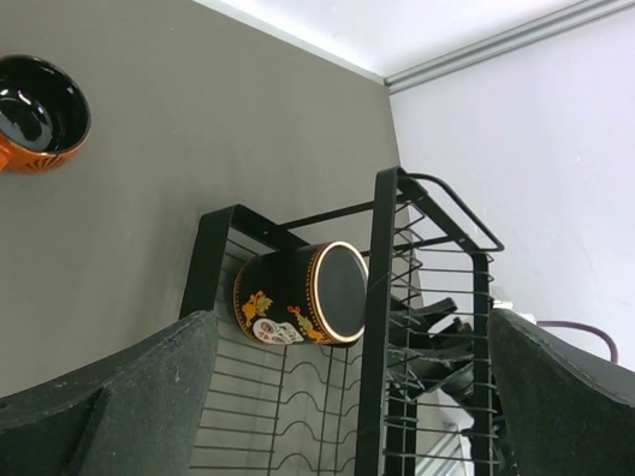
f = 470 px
Is the surface at 592,201 more in the foreground than the surface at 552,470?
(A) Yes (B) No
(B)
Which would the camera see as farther away: the surface at 494,64 or the surface at 135,4?
(A) the surface at 494,64 (B) the surface at 135,4
(A)
Say the depth of the surface at 625,100.
(A) 29.7 inches (B) 53.4 inches
(A)
Distance of the surface at 552,470 relative to the surface at 494,64?
(A) 16.0 inches (B) 24.0 inches (C) 36.2 inches
(C)
depth of the surface at 185,241
(A) 36.3 inches (B) 10.5 inches (C) 67.3 inches (D) 19.6 inches
(D)
How far do you reckon the surface at 592,201 is from the surface at 185,241?
(A) 107.9 inches (B) 26.9 inches (C) 53.9 inches
(B)
What's the camera depth reading for the surface at 187,247?
(A) 19.5 inches (B) 39.9 inches
(A)
